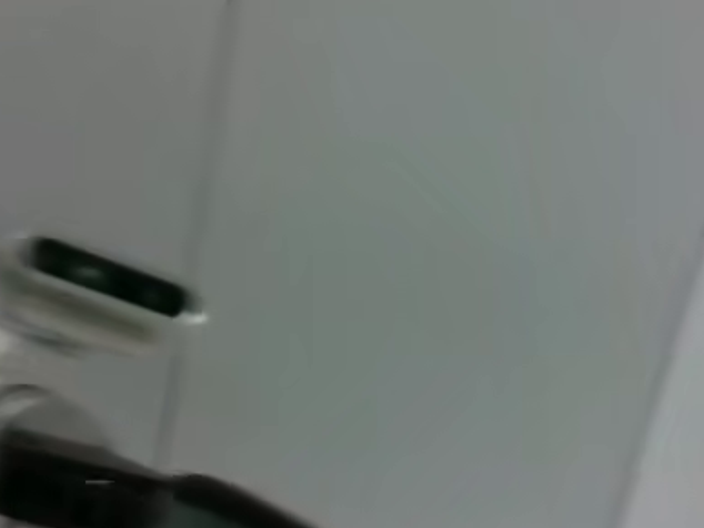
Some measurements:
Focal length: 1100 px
1. Compute the depth of the point at (386, 144) in camera coordinates. Give it in m.
0.792 m.
2. Compute the depth of the point at (331, 386) in camera coordinates. Give it in m.
0.838 m.
3. Compute the depth of the point at (624, 272) in camera coordinates. Give it in m.
0.870 m.
4. Compute the depth of the point at (442, 288) in camera coordinates. Give it in m.
0.837 m.
